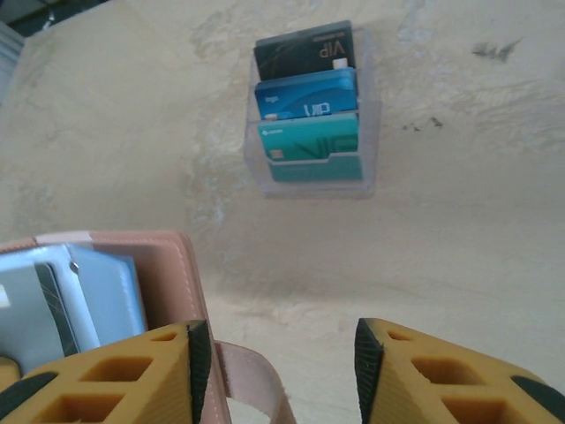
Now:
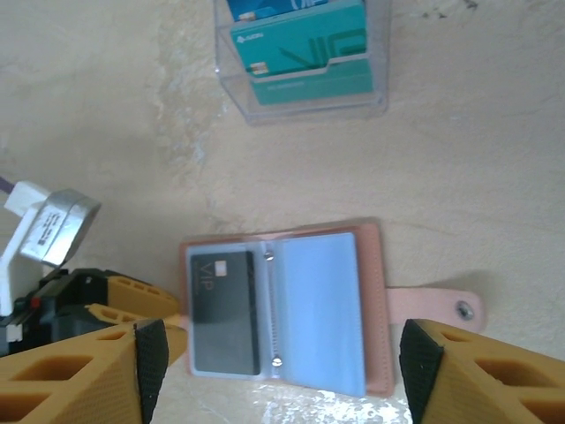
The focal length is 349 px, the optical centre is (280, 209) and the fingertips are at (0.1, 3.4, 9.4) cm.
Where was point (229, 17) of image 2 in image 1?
[258, 115]
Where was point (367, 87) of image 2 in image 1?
[358, 175]
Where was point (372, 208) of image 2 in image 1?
[358, 270]
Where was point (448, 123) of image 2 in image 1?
[419, 208]
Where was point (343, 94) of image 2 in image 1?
[340, 179]
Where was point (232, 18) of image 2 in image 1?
[260, 117]
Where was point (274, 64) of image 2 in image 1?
[289, 152]
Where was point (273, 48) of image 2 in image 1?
[289, 141]
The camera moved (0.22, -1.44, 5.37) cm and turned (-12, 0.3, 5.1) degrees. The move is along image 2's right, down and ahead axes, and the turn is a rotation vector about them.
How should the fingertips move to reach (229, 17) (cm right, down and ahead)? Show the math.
In image 1: (258, 115)
Lens distortion: small, but the parallax is too slight for a reliable depth
Depth by eye ~ 23.2 cm
Right of the camera = (x - centre x) * depth / focal length = (229 - 280) * 23.2 / 349 = -3.4 cm
Down from the camera = (y - centre y) * depth / focal length = (17 - 209) * 23.2 / 349 = -12.8 cm
From the fingertips = (right, down, depth) - fingertips = (-3.4, -12.8, 23.2) - (0.1, 3.4, 9.4) = (-3.5, -16.2, 13.8) cm
Would closing now pinch that exact spot? no
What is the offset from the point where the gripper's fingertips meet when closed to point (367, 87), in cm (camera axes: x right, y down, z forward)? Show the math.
In image 1: (358, 175)
Lens distortion: small
With the camera's turn undone = (358, 175) rotated by (12, -0.3, -5.1) degrees = (353, 92)
Parallax in x = 353 - 367 = -14 px
Pixels from centre = 353 - 280 = 73 px
Depth = (focal length * move right - pixels from centre * move ahead) / parallax = (349 * 0.22 - 73 * 5.37) / (-14) = (76.78 - 392.01) / (-14) = -315.23 / (-14) = 22.5 cm
Right of the camera ~ 5.7 cm
Down from the camera ~ -8.0 cm
From the fingertips = (right, down, depth) - fingertips = (5.7, -8.0, 22.5) - (0.1, 3.4, 9.4) = (5.6, -11.4, 13.1) cm
Would closing now pinch that exact spot? no
